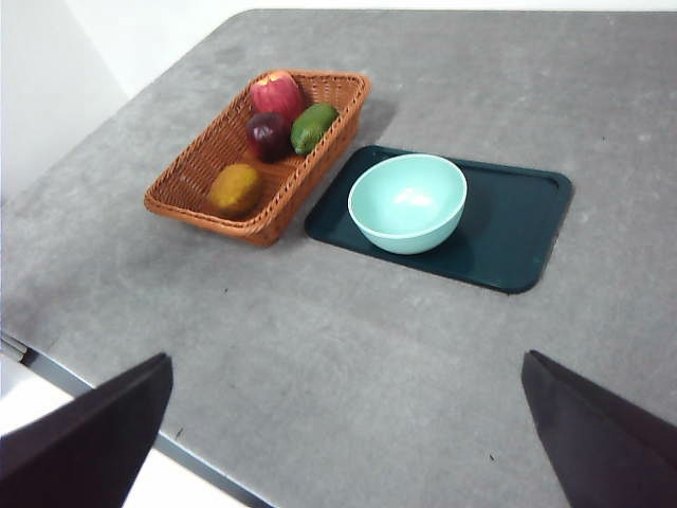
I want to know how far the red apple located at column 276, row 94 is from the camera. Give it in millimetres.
639 mm.
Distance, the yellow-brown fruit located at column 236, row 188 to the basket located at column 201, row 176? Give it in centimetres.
10.8 cm.
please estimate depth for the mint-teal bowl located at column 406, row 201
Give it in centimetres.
53.4 cm.
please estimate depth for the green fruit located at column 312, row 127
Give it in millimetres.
596 mm.
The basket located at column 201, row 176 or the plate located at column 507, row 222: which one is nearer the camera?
The plate.
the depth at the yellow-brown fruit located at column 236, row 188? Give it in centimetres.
55.0 cm.
